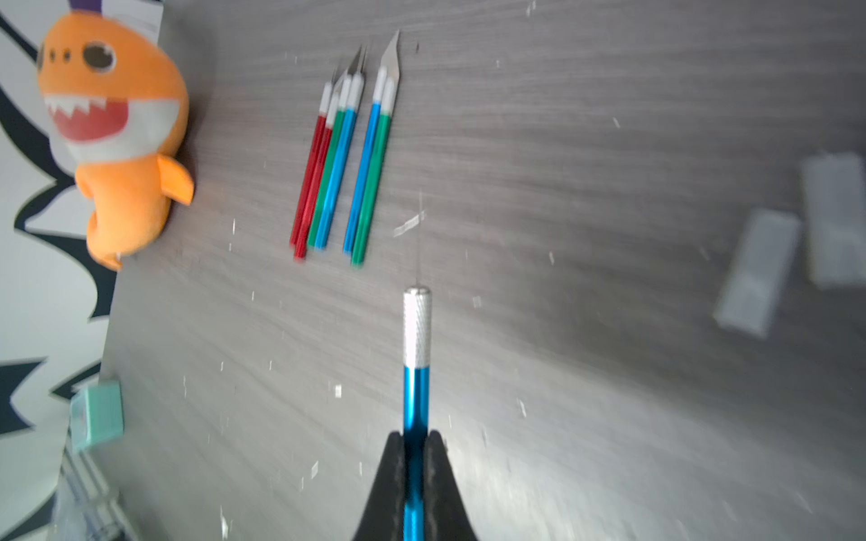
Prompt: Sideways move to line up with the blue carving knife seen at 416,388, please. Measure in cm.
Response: 0.1 to the left

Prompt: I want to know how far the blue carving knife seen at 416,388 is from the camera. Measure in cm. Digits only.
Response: 7.6

